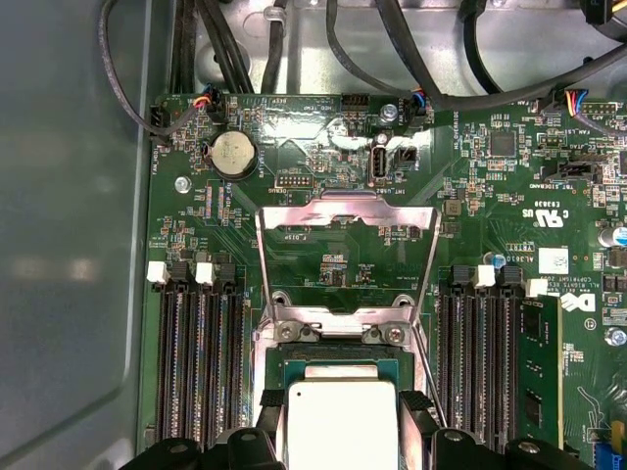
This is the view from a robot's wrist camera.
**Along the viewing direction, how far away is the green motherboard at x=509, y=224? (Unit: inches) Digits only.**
6.8

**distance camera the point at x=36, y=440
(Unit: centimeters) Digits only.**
11.6

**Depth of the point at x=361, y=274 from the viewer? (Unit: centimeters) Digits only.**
17.4

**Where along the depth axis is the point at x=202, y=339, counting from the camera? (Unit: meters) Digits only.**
0.172

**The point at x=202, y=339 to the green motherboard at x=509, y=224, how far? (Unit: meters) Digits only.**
0.147

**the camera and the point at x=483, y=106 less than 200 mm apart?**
yep

